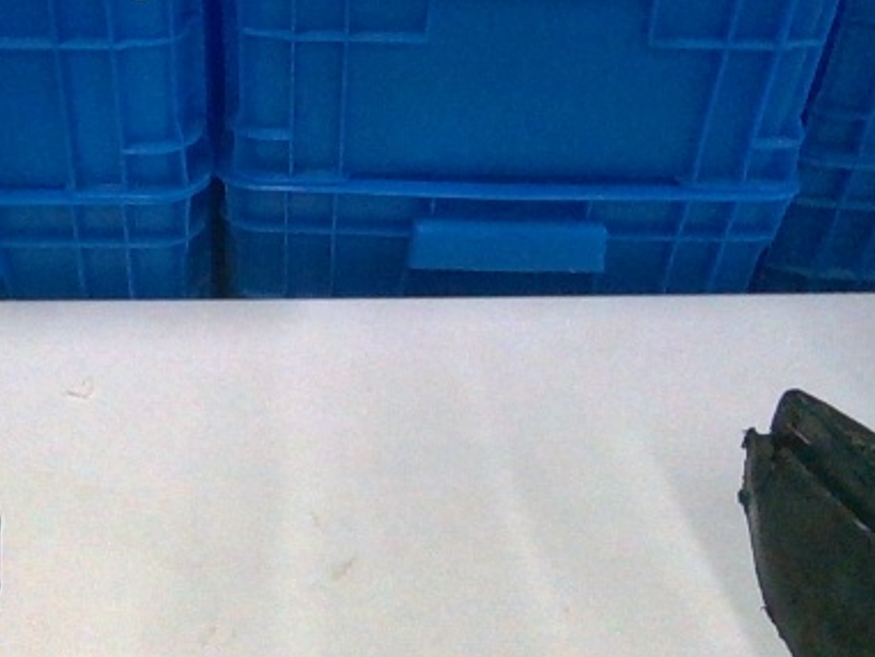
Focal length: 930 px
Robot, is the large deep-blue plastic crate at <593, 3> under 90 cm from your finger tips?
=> yes
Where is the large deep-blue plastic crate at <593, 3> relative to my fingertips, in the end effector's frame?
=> 13.6 cm right, 6.3 cm down, 36.7 cm forward
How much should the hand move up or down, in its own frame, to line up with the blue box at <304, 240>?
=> 19.7 cm down
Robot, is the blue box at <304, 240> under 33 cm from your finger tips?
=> no
